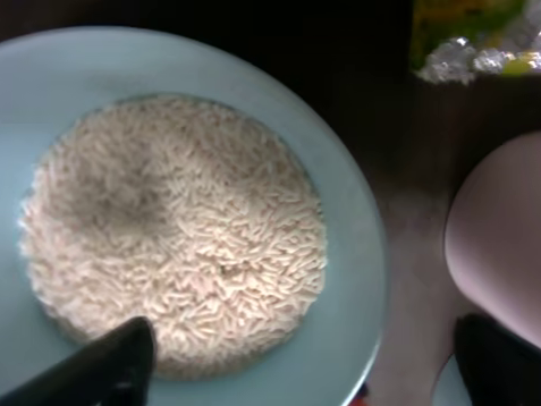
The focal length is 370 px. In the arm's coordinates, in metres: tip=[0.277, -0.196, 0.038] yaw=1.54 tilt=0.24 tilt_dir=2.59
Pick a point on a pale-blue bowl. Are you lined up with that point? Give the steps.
Pale-blue bowl: at (26, 85)
Spot straight below the gripper: (292, 288)
Gap right in the image ≈ -0.063 m
Gap up in the image ≈ 0.061 m
Image right, in the arm's axes = (cos(yaw), sin(yaw)) = (cos(1.54), sin(1.54)) = (0.031, 1.000)
Image up, in the arm's axes = (-sin(yaw), cos(yaw)) = (-1.000, 0.031)
Move = gap right × image right + gap up × image up = -0.063 × (0.031, 1.000) + 0.061 × (-1.000, 0.031) = (-0.063, -0.061) m
Goal = tip + move = (0.277, -0.196) + (-0.063, -0.061) = (0.214, -0.257) m
Distance to move = √((-0.063)² + (-0.061)²) = 0.088 m
Lined up (within 0.02 m)? 0.088 ≥ 0.02, so no
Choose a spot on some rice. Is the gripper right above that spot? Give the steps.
Rice: at (172, 226)
Spot straight below the gripper: (292, 288)
Gap right in the image ≈ -0.037 m
Gap up in the image ≈ 0.021 m
Image right, in the arm's axes = (cos(yaw), sin(yaw)) = (cos(1.54), sin(1.54)) = (0.031, 1.000)
Image up, in the arm's axes = (-sin(yaw), cos(yaw)) = (-1.000, 0.031)
Move = gap right × image right + gap up × image up = -0.037 × (0.031, 1.000) + 0.021 × (-1.000, 0.031) = (-0.022, -0.036) m
Goal = tip + move = (0.277, -0.196) + (-0.022, -0.036) = (0.255, -0.232) m
Distance to move = √((-0.022)² + (-0.036)²) = 0.042 m
Lined up (within 0.02 m)? 0.042 ≥ 0.02, so no
